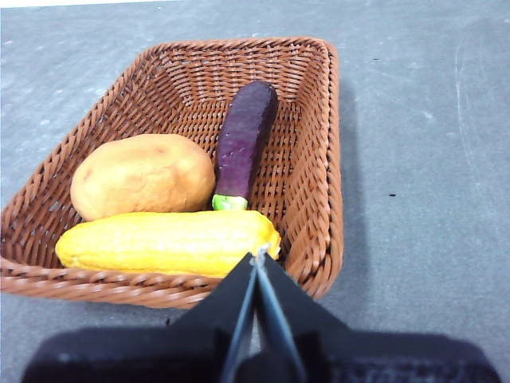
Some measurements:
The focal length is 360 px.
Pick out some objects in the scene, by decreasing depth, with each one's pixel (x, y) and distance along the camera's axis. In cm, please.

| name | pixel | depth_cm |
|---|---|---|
| brown wicker basket | [186, 88] | 38.6 |
| purple eggplant | [244, 135] | 27.9 |
| brown potato | [143, 172] | 22.2 |
| yellow corn | [207, 243] | 19.8 |

